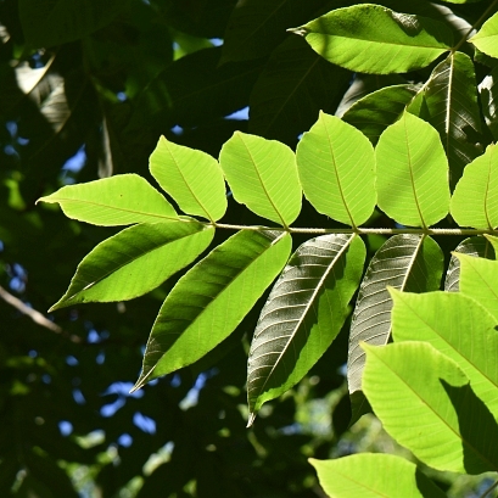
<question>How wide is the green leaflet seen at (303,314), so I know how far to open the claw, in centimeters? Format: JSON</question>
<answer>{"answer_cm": 4.0}</answer>
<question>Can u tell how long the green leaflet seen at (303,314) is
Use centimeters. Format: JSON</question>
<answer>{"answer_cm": 11.0}</answer>
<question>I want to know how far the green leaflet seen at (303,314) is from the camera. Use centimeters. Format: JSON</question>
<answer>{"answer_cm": 64.4}</answer>
